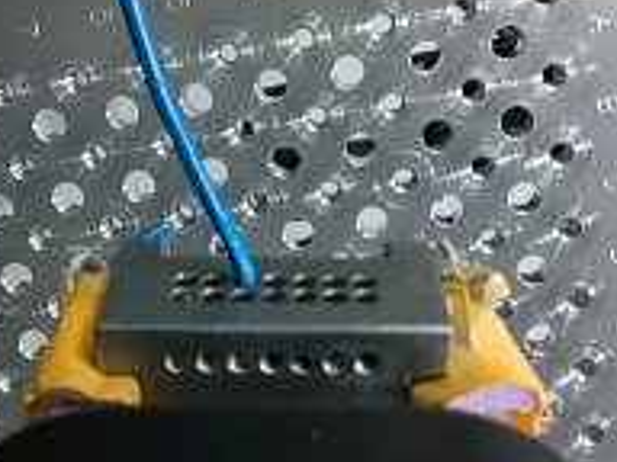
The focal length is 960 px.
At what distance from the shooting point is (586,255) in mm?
280

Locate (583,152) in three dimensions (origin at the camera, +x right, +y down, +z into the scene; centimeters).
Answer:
(7.6, -2.2, 27.2)

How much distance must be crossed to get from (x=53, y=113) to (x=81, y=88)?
0.01m

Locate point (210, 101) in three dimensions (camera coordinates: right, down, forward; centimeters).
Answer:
(-2.6, -3.5, 25.7)

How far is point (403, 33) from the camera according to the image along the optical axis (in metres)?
0.26

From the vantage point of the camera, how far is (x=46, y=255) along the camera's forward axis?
0.27 meters

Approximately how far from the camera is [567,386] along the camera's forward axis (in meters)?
0.29

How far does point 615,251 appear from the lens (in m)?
0.28

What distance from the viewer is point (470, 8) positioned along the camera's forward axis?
0.26 metres

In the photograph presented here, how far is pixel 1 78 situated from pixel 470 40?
125mm

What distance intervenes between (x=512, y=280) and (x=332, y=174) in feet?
0.20

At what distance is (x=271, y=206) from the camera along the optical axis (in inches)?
10.48

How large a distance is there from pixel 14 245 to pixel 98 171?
0.03m

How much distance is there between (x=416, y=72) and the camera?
26.3 centimetres
